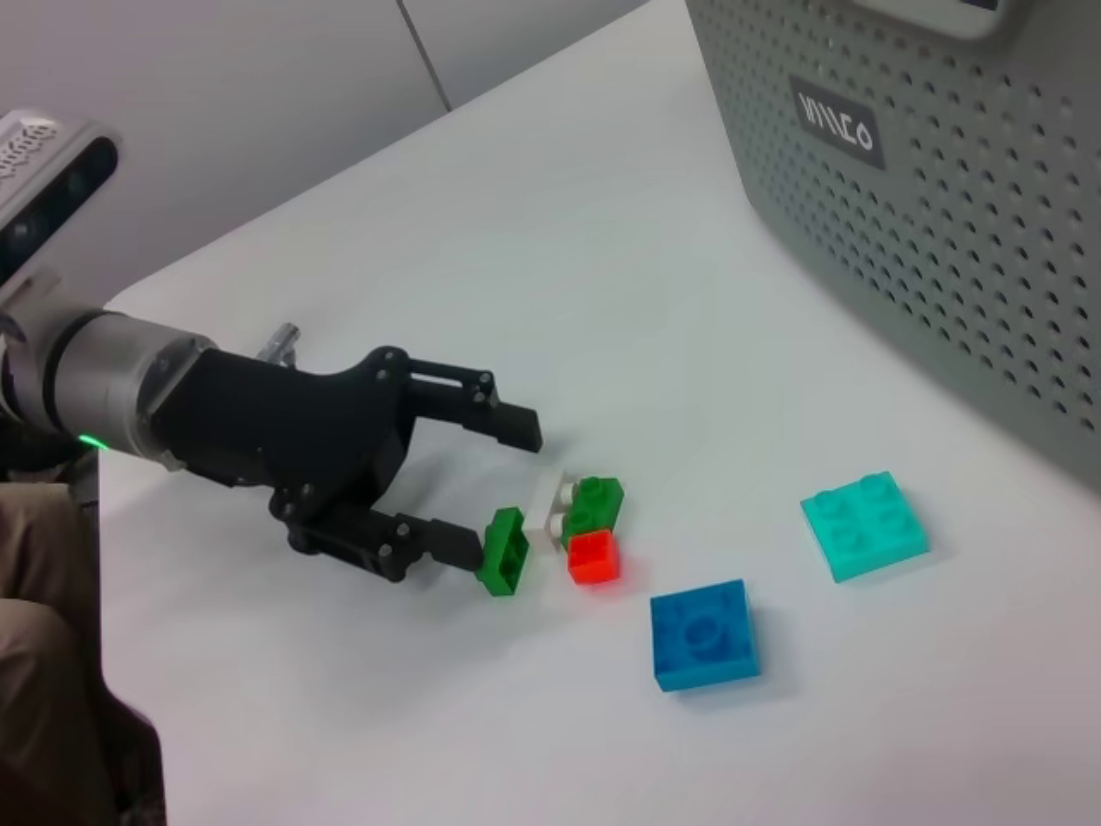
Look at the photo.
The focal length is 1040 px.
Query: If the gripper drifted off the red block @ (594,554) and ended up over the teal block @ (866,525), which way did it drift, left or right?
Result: right
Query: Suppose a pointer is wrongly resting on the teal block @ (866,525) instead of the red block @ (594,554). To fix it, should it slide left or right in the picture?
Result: left
